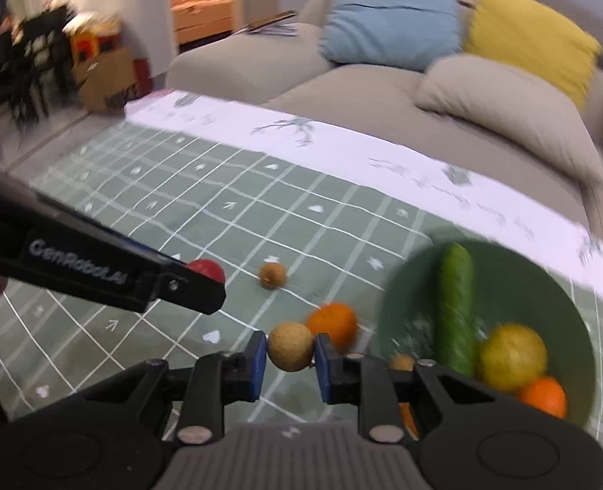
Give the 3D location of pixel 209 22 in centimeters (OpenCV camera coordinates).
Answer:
(-96.3, -243.2, 284.2)

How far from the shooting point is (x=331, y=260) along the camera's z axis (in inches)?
13.29

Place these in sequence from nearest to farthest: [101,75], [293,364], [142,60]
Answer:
[293,364] → [101,75] → [142,60]

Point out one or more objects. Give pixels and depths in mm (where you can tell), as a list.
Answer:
- yellow-green fruit [513,357]: 202 mm
- cucumber [456,305]: 225 mm
- small brown fruit [273,275]: 302 mm
- green bowl [410,283]: 250 mm
- apple [208,268]
- tan round fruit [290,345]: 127 mm

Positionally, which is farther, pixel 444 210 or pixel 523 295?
pixel 444 210

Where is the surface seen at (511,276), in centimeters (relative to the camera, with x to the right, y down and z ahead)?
(18.8, 2.5, 24.9)

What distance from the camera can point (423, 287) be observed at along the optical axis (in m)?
0.263

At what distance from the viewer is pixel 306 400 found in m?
0.237

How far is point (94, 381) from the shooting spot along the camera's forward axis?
23.1 centimetres

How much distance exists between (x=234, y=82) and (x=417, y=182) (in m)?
0.484

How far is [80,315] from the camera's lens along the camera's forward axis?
276 millimetres

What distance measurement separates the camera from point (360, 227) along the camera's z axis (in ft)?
1.228

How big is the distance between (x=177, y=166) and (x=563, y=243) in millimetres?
597

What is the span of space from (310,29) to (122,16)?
1646 mm

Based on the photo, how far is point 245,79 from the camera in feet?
2.226

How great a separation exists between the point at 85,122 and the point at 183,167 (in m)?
1.777

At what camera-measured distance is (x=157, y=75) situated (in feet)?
6.328

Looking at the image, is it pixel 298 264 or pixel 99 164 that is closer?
pixel 298 264
